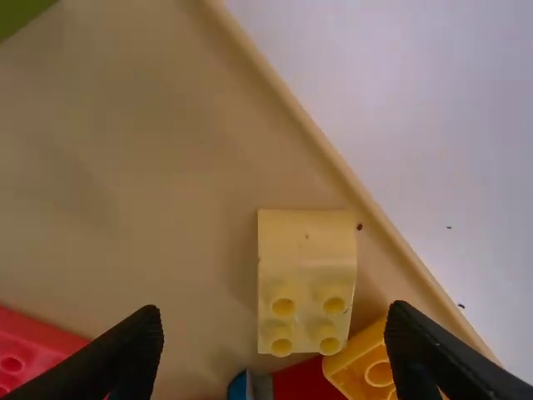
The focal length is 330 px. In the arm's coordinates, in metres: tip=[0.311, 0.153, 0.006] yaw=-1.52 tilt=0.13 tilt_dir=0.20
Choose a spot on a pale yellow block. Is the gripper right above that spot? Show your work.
Pale yellow block: pixel (307, 284)
Where the gripper would land: (275, 295)
Error right in the image ≈ 0.010 m
Error up in the image ≈ 0.003 m
Image right, in the arm's axes = (cos(yaw), sin(yaw)) = (cos(-1.52), sin(-1.52)) = (0.051, -0.999)
Image up, in the arm's axes = (-sin(yaw), cos(yaw)) = (0.999, 0.051)
Move = error right · image right + error up · image up = 0.010 · (0.051, -0.999) + 0.003 · (0.999, 0.051) = (0.004, -0.010) m
Goal = tip + move = (0.311, 0.153) + (0.004, -0.010) = (0.315, 0.143) m
Distance to move = √(0.004² + (-0.010)²) = 0.011 m
Lined up (within 0.02 m)? 0.011 < 0.02, so yes
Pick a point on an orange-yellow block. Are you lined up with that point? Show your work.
Orange-yellow block: pixel (366, 367)
Where the gripper would land: (275, 295)
Error right in the image ≈ 0.033 m
Error up in the image ≈ -0.033 m
Image right, in the arm's axes = (cos(yaw), sin(yaw)) = (cos(-1.52), sin(-1.52)) = (0.051, -0.999)
Image up, in the arm's axes = (-sin(yaw), cos(yaw)) = (0.999, 0.051)
Move = error right · image right + error up · image up = 0.033 · (0.051, -0.999) + (-0.033) · (0.999, 0.051) = (-0.031, -0.035) m
Goal = tip + move = (0.311, 0.153) + (-0.031, -0.035) = (0.280, 0.118) m
Distance to move = √((-0.031)² + (-0.035)²) = 0.047 m
Lined up (within 0.02 m)? 0.047 ≥ 0.02, so no
